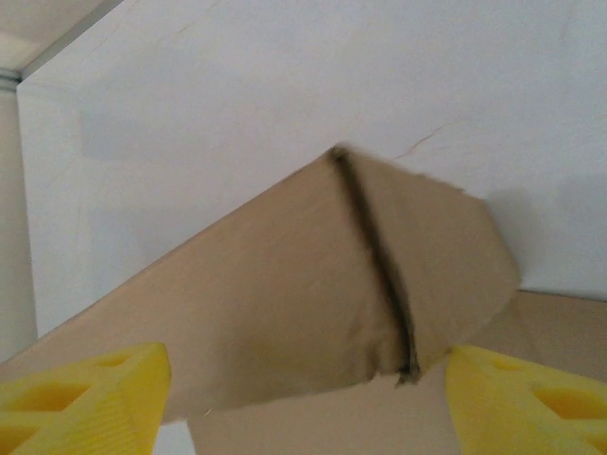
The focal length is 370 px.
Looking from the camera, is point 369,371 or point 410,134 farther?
point 410,134

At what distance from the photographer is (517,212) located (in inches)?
7.86

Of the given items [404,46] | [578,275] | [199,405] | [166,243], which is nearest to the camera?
[199,405]

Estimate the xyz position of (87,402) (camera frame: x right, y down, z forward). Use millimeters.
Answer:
(-37, 30, 63)

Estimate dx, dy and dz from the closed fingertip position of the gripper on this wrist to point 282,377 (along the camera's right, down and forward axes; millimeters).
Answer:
(-7, 7, 7)

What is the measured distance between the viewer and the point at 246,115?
1.032ft

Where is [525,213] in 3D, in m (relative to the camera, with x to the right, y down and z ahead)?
(0.120, -0.007, 0.197)

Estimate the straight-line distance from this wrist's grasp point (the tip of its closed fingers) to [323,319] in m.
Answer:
0.011

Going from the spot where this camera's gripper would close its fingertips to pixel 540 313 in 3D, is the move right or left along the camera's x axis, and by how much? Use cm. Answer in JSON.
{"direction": "right", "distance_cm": 12.4}

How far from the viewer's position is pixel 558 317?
0.622 feet

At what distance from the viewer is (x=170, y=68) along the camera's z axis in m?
0.373

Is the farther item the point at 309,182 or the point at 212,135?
the point at 212,135

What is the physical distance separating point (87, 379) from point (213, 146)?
0.957 ft

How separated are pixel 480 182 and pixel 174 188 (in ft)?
0.943

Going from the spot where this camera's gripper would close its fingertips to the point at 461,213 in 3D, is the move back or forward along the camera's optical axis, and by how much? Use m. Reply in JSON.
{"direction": "forward", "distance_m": 0.068}

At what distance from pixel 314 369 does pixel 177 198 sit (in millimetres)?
318

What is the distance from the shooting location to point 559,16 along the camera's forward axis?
184mm

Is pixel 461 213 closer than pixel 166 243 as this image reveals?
Yes

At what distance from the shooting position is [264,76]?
300mm

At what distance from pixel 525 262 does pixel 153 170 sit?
356 millimetres

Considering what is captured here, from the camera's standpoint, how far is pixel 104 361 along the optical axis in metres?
0.079

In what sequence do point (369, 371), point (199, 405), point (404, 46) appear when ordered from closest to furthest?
point (369, 371)
point (199, 405)
point (404, 46)

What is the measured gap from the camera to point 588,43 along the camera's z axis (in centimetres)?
17.8

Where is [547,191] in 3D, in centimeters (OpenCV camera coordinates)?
(12.7, -1.9, 19.1)

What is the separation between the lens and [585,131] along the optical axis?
0.180 meters

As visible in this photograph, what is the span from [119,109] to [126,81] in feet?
0.109

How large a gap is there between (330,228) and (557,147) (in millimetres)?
160
